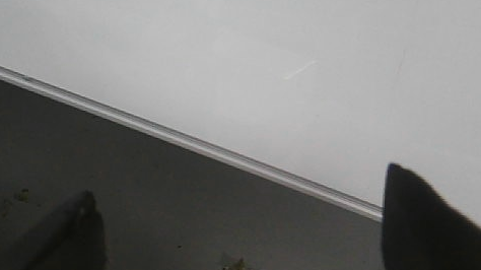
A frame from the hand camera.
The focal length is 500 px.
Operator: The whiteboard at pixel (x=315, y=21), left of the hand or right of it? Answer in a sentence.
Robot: I'd say right.
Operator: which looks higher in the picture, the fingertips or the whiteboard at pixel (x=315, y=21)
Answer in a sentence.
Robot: In the picture, the whiteboard at pixel (x=315, y=21) appears higher than the fingertips.
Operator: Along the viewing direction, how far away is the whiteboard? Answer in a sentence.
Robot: It's about 0.389 m away.
